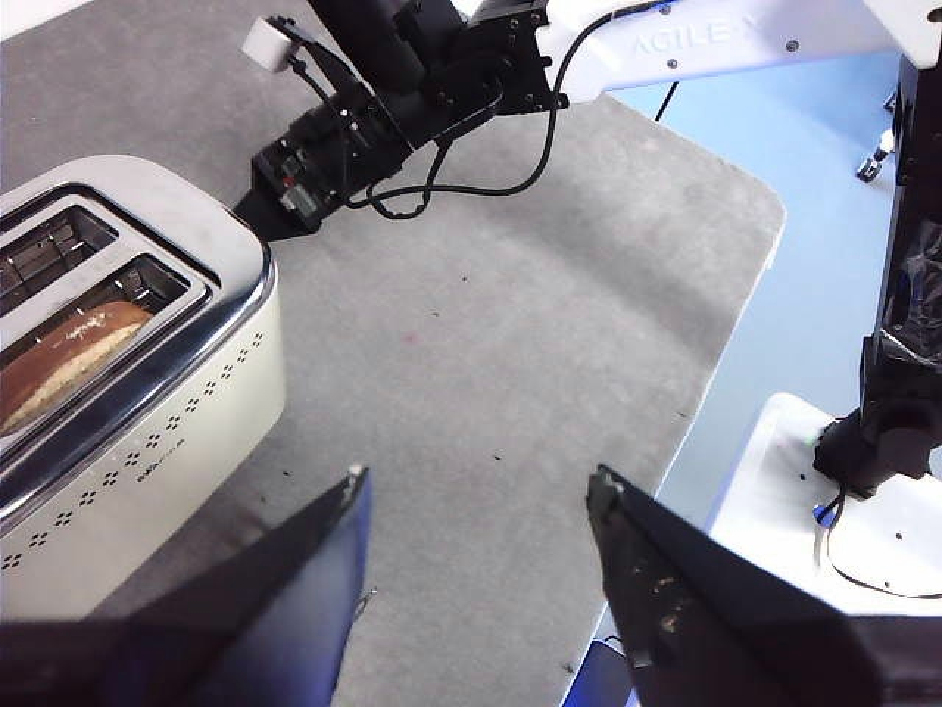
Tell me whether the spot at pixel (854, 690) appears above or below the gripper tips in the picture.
below
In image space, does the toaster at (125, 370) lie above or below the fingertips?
above
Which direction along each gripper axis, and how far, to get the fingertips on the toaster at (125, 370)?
left by 177 millimetres, down by 52 millimetres and forward by 194 millimetres
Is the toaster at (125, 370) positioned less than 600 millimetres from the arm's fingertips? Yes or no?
yes
